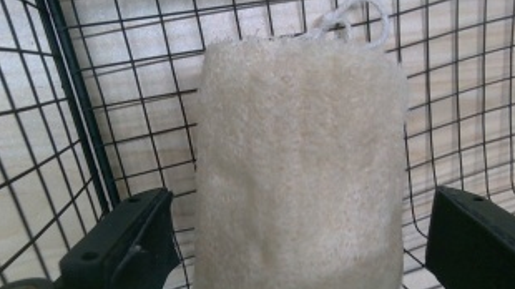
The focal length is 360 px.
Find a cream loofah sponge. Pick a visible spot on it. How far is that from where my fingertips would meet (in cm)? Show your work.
Where the fingertips would meet: pixel (296, 210), depth ≈ 11.4 cm
Cream loofah sponge: pixel (296, 186), depth ≈ 8.7 cm
Forward = object depth − fingertip depth = 8.7 − 11.4 = -2.7 cm
Right of the fingertips ≈ -0.2 cm
Down from the fingertips ≈ -0.7 cm
Distance = √(forward² + right² + down²) = √((-2.7)² + (-0.2)² + (-0.7)²) = 2.8 cm
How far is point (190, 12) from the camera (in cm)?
12.5
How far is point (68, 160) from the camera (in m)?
0.131
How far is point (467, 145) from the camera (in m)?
0.163
